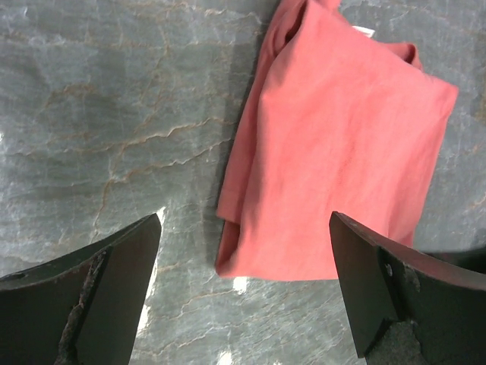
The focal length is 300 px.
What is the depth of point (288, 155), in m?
0.22
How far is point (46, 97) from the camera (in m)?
0.16
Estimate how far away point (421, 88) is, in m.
0.28
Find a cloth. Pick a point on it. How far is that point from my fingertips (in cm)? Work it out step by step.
Where the fingertips would meet: pixel (243, 221), depth ≈ 14.9 cm
Cloth: pixel (342, 128), depth ≈ 24.0 cm
Forward = object depth - fingertip depth = 24.0 - 14.9 = 9.1 cm
Right of the fingertips ≈ 7.8 cm
Down from the fingertips ≈ -6.3 cm
Total distance = √(forward² + right² + down²) = √(9.1² + 7.8² + (-6.3)²) = 13.5 cm
